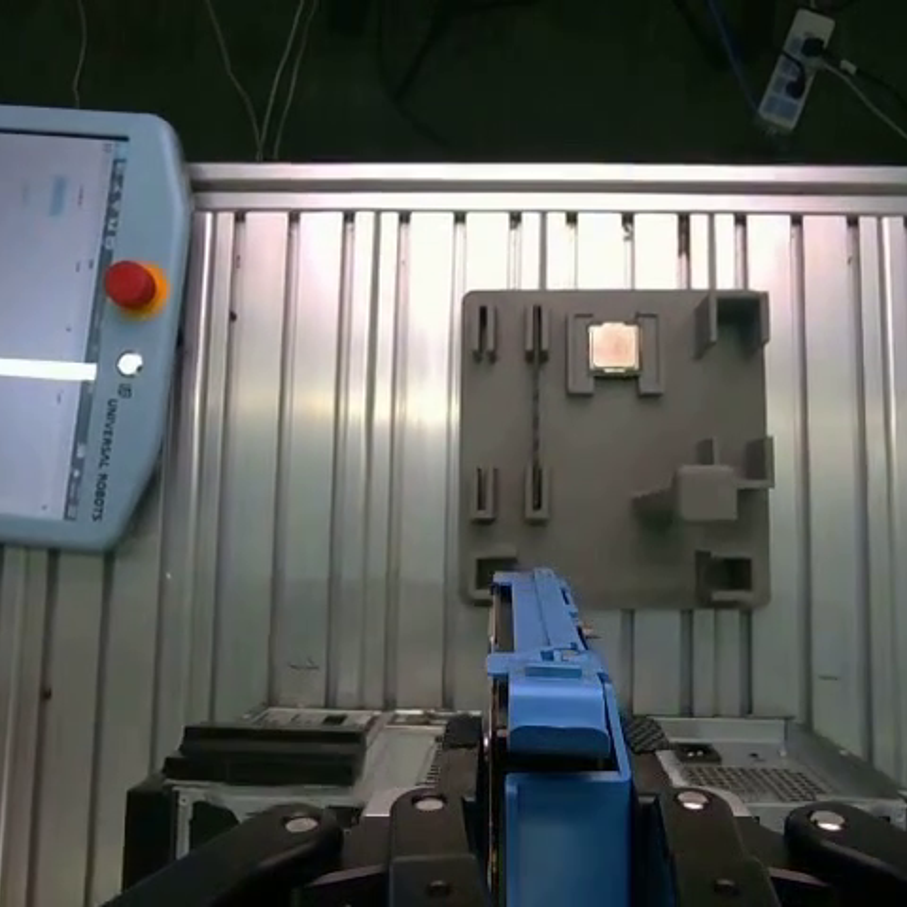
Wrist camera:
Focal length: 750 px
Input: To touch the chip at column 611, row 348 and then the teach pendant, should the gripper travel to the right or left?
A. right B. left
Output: B
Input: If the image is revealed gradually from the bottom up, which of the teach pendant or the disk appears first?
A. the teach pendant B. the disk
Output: B
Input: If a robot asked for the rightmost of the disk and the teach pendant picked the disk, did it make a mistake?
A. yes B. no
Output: B
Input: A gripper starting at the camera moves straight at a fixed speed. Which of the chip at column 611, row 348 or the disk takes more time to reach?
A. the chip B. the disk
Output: A
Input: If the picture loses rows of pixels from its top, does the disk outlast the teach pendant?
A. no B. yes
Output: B
